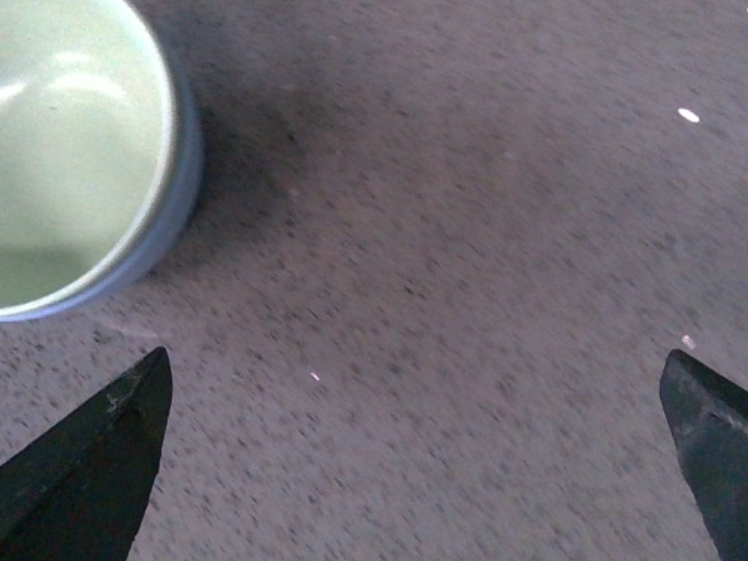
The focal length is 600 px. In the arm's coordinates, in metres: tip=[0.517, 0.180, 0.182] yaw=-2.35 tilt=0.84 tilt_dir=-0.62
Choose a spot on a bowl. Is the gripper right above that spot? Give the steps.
Bowl: at (41, 133)
Going straight down, the gripper lands at: (433, 395)
Error right in the image ≈ -0.179 m
Error up in the image ≈ 0.116 m
Image right, in the arm's axes = (cos(yaw), sin(yaw)) = (cos(-2.35), sin(-2.35)) = (-0.703, -0.711)
Image up, in the arm's axes = (-sin(yaw), cos(yaw)) = (0.711, -0.703)
Move = error right × image right + error up × image up = -0.179 × (-0.703, -0.711) + 0.116 × (0.711, -0.703) = (0.208, 0.046) m
Goal = tip + move = (0.517, 0.180) + (0.208, 0.046) = (0.725, 0.226) m
Length of the move = √(0.208² + 0.046²) = 0.213 m
Lined up (within 0.02 m)? 0.213 ≥ 0.02, so no
